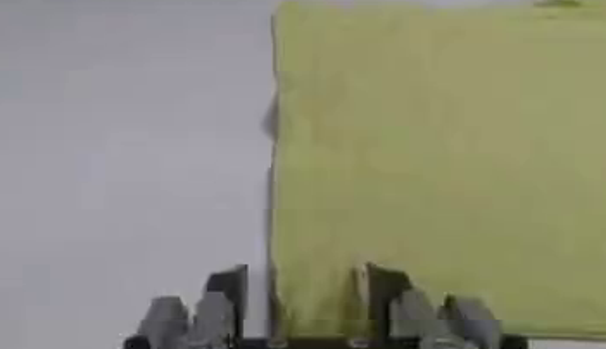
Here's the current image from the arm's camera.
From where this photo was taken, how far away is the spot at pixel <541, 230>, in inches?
11 inches

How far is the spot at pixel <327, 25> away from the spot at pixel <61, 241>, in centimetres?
33 centimetres

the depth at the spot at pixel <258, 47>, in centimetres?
48 centimetres

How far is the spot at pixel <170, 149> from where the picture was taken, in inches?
13 inches

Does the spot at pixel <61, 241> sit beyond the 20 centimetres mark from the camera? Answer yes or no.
yes

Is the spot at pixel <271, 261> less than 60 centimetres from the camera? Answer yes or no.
yes

